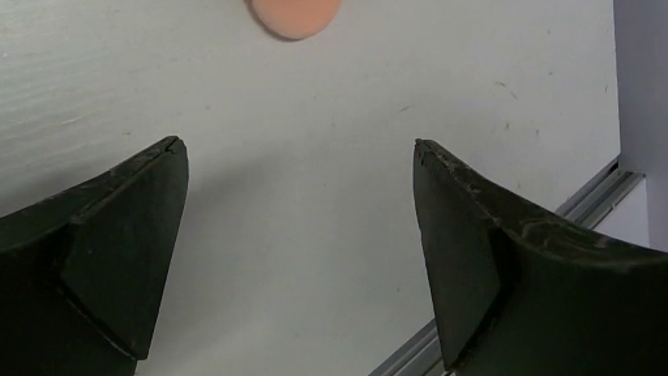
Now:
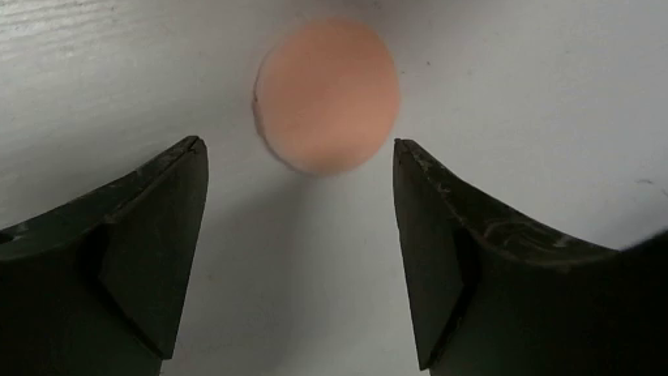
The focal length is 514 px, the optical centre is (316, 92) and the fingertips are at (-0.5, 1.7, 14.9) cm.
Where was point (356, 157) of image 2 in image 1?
[315, 28]
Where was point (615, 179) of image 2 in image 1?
[480, 79]
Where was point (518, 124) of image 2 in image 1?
[419, 26]
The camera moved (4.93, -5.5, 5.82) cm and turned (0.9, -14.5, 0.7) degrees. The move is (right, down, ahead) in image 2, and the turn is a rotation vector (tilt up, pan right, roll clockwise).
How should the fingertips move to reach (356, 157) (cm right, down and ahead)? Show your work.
In image 1: (315, 28)
Lens distortion: small
Corrected for the turn = (315, 28) rotated by (-0.9, 14.5, -0.7) degrees = (447, 34)
Parallax in y = 34 − 157 = -123 px
Pixels from centre = 34 − 92 = -58 px
Depth = (focal length × move down − pixels from centre × move ahead) ÷ parallax = (514 × (-5.5) − (-58) × 5.82) ÷ (-123) = (-2827 − (-337.56)) ÷ (-123) = -2489.44 ÷ (-123) = 20.2 cm
Right of the camera = (x − centre x) × depth ÷ focal length = (356 − 316) × 20.2 ÷ 514 = 1.6 cm
Down from the camera = (y − centre y) × depth ÷ focal length = (157 − 92) × 20.2 ÷ 514 = 2.6 cm
Offset = (right, down, depth) − fingertips = (1.6, 2.6, 20.2) − (-0.5, 1.7, 14.9) = (2.1, 0.9, 5.3) cm
Between the fingers? no
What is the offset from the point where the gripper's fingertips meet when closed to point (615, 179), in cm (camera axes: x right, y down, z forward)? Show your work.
In image 1: (480, 79)
Lens distortion: small
Corrected for the turn = (480, 79) rotated by (-0.9, 14.5, -0.7) degrees = (639, 83)
Parallax in y = 83 − 179 = -96 px
Pixels from centre = 83 − 92 = -9 px
Depth = (focal length × move down − pixels from centre × move ahead) ÷ parallax = (514 × (-5.5) − (-9) × 5.82) ÷ (-96) = (-2827 − (-52.38)) ÷ (-96) = -2774.62 ÷ (-96) = 28.9 cm
Right of the camera ≈ 17.0 cm
Down from the camera ≈ 5.0 cm
Offset = (right, down, depth) − fingertips = (17.0, 5.0, 28.9) − (-0.5, 1.7, 14.9) = (17.5, 3.3, 14.0) cm
Between the fingers? no
